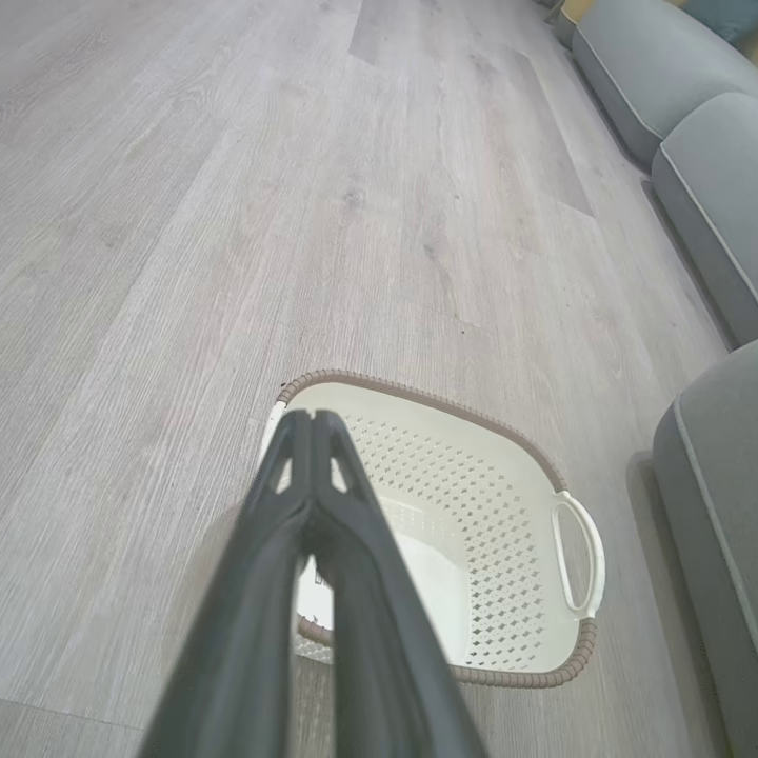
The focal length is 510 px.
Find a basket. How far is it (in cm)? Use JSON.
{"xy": [472, 493], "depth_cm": 57.3}
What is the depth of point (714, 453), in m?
0.639
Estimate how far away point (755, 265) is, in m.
1.152
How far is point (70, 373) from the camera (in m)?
0.567
